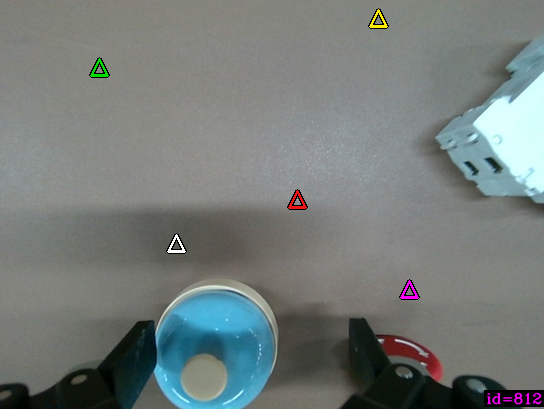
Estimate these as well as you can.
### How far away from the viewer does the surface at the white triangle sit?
6.9 in

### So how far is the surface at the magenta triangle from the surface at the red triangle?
3.0 in

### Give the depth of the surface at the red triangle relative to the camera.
6.8 in

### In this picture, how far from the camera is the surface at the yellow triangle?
6.6 in

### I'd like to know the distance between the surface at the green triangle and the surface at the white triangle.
3.9 in

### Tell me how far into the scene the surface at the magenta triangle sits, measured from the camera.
6.8 in

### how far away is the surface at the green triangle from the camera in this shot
6.7 in

